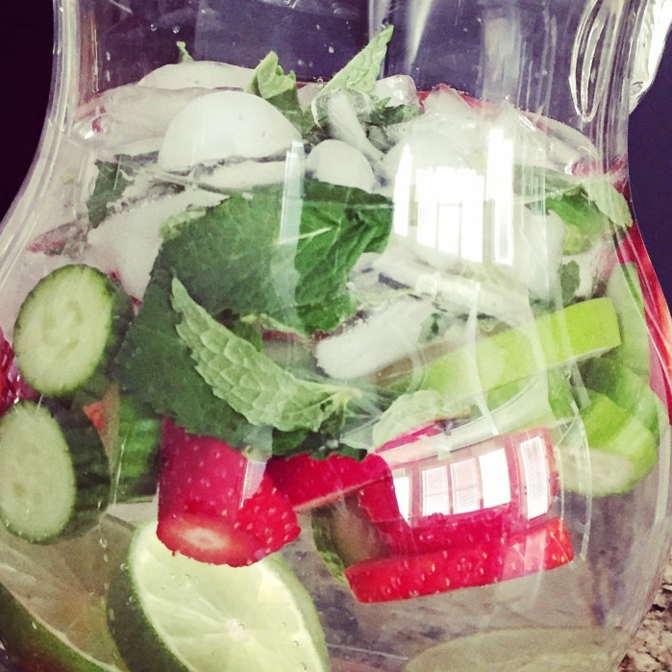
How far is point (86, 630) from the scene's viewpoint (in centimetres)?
37

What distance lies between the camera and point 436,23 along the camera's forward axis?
41 cm

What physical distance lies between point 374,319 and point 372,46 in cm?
15

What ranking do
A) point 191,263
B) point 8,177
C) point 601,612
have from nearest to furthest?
point 191,263, point 601,612, point 8,177

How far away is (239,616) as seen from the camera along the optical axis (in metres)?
0.35

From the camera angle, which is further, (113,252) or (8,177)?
(8,177)

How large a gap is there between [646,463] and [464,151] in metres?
0.13

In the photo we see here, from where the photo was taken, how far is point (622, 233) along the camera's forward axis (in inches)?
16.5

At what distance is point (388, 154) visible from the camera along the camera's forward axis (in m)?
0.36

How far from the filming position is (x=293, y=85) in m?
0.41

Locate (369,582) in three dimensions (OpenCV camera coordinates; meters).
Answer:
(0.01, 0.08, 0.35)

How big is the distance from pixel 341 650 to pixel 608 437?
117 millimetres

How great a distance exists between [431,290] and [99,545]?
14cm

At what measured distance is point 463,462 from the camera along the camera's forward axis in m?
0.35

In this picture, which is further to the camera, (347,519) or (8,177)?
(8,177)

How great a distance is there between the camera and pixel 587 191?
0.40 m

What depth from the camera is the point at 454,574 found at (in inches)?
14.1

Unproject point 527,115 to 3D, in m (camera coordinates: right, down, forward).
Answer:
(0.07, -0.08, 0.39)

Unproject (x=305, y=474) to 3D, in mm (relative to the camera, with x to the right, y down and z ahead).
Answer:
(-10, 43, 341)

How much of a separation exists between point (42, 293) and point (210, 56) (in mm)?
116

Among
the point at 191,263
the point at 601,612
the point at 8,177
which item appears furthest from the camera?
the point at 8,177

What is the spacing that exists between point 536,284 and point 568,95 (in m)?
0.08
